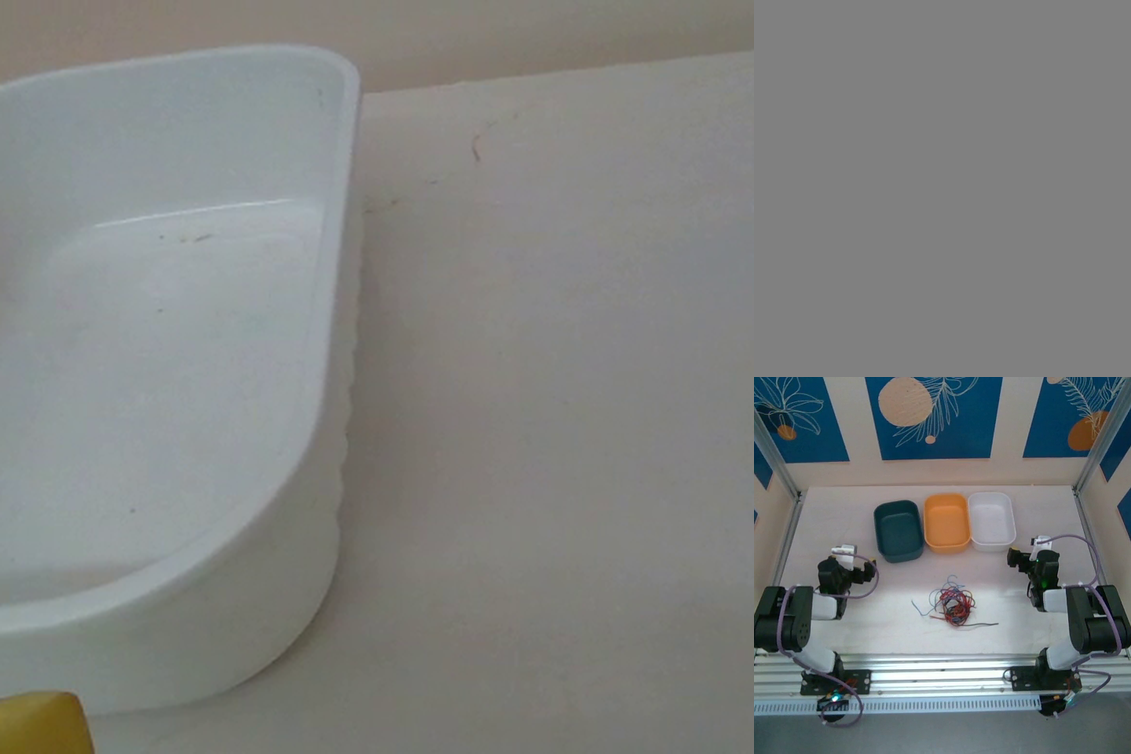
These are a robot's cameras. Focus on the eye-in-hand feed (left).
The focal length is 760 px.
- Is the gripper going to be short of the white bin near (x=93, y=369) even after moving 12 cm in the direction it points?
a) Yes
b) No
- a
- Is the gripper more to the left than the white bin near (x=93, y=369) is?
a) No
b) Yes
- a
